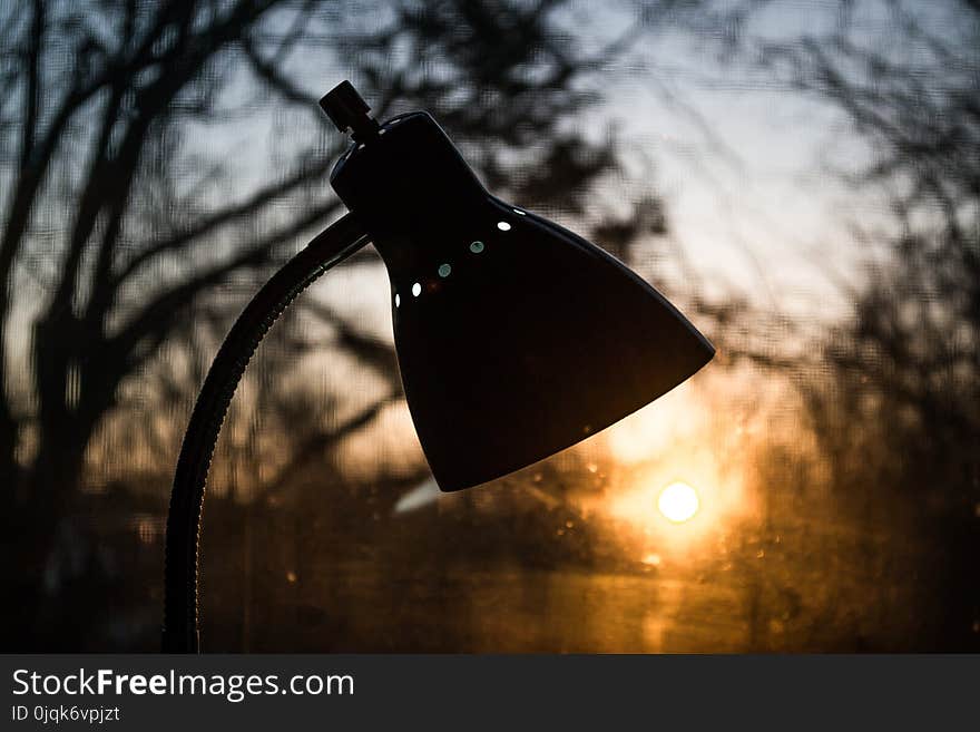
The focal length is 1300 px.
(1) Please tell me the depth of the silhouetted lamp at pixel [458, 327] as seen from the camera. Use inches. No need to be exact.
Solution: 21
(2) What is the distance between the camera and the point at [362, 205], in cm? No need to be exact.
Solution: 55
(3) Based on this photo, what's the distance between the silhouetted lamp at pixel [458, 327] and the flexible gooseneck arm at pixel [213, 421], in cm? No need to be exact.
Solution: 14
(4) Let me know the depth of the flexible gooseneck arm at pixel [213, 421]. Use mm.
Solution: 601
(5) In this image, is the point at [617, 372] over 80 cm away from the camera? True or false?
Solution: false
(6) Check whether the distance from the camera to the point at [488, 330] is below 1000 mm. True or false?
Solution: true
